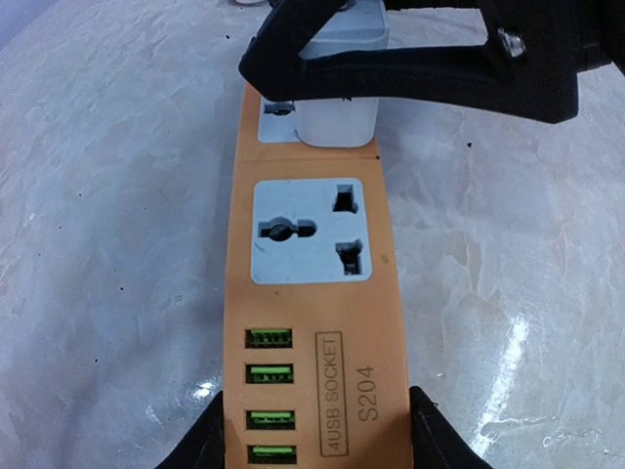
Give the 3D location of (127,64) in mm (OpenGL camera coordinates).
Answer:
(-124, 113, -187)

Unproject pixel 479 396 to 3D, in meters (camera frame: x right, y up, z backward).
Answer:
(0.061, -0.059, -0.106)

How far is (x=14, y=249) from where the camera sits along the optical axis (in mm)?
132

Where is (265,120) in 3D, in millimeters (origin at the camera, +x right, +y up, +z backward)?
(-17, 41, -119)

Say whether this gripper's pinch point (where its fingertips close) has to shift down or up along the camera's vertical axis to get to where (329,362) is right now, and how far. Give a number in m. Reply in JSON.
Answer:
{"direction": "up", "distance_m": 0.018}

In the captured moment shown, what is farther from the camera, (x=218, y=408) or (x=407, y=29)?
(x=407, y=29)

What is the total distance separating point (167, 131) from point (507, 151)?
0.17 metres

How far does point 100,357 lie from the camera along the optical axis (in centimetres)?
11.3

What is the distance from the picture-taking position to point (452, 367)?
4.39 inches

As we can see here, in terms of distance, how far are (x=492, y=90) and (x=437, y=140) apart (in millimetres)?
90

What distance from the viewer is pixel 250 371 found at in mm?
86

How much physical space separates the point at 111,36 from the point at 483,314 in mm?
304

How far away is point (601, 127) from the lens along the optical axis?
0.540 feet

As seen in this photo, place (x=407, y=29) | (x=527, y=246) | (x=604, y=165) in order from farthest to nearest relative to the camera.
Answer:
(x=407, y=29) → (x=604, y=165) → (x=527, y=246)

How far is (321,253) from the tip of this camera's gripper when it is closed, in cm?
4.6

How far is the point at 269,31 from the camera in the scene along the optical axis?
7.2 cm

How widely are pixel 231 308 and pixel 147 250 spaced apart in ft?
0.21

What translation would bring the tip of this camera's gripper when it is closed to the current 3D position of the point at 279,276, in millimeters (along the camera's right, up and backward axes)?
(-11, 39, -1)

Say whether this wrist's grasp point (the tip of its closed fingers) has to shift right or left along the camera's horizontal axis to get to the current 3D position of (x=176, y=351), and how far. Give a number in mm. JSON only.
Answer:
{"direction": "left", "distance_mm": 52}

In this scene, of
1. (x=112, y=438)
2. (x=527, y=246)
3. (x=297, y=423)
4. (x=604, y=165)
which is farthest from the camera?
(x=604, y=165)

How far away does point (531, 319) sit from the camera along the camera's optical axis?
0.12 metres

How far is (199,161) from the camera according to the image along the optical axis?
0.493 ft

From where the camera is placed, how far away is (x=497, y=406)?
104 mm

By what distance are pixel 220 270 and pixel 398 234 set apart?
0.07m

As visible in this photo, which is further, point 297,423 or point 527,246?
point 527,246

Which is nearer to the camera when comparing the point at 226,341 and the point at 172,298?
the point at 226,341
